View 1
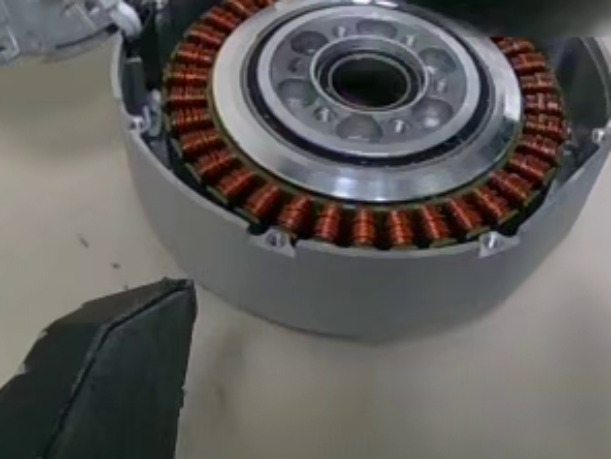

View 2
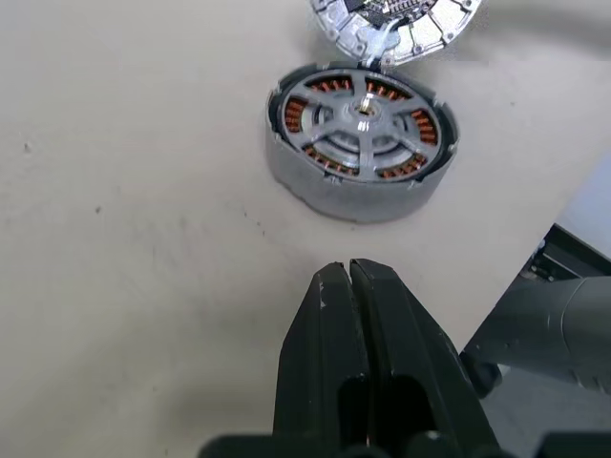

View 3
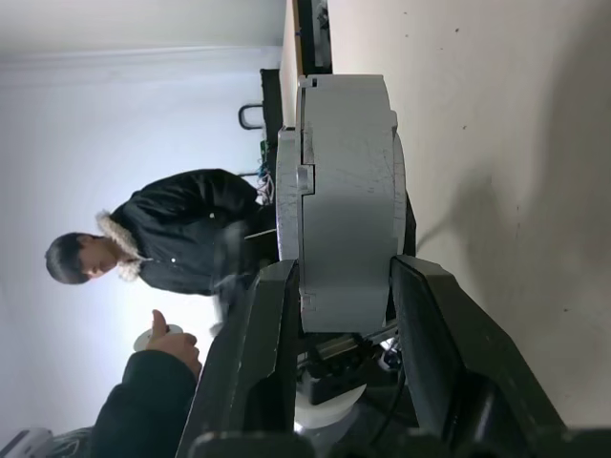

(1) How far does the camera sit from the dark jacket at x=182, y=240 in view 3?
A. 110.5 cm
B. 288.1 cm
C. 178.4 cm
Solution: A
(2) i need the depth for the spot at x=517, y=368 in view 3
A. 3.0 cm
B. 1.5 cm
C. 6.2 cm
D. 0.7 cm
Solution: C
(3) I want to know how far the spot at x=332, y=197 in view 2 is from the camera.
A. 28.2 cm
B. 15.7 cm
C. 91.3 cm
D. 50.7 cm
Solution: B
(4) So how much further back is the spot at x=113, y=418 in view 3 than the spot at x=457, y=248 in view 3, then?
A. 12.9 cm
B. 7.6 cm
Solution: A
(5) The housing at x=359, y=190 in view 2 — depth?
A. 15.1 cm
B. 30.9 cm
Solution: A
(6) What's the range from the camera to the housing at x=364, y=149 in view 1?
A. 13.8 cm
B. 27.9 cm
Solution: A
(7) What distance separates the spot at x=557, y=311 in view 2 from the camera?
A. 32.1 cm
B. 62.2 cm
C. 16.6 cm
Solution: A
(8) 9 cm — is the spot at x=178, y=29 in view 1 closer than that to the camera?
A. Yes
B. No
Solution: B
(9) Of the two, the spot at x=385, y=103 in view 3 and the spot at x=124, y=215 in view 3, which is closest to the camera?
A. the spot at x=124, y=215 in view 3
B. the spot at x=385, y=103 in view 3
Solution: B
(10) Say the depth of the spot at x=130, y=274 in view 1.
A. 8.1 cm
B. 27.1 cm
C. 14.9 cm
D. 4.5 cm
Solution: C
